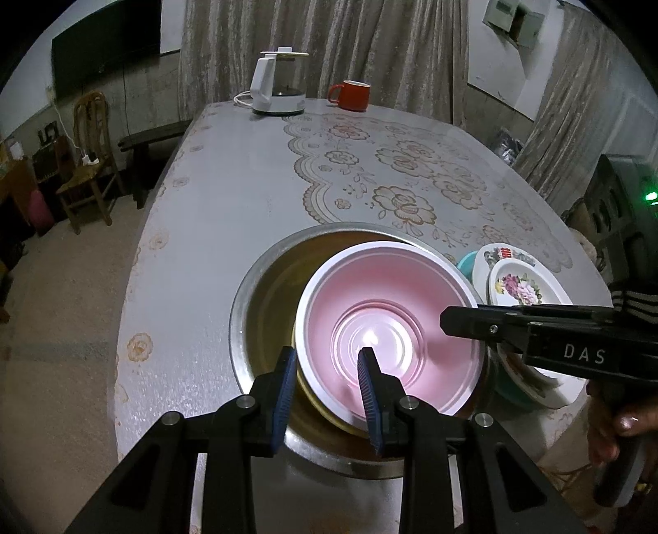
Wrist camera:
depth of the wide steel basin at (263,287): 155 mm.
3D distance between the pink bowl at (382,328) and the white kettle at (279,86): 596 mm.
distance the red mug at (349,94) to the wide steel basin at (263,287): 689 mm.
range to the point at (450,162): 485 mm.
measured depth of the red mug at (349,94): 562 mm.
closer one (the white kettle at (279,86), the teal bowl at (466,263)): The teal bowl.
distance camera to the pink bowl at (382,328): 182 mm.
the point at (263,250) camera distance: 239 mm.
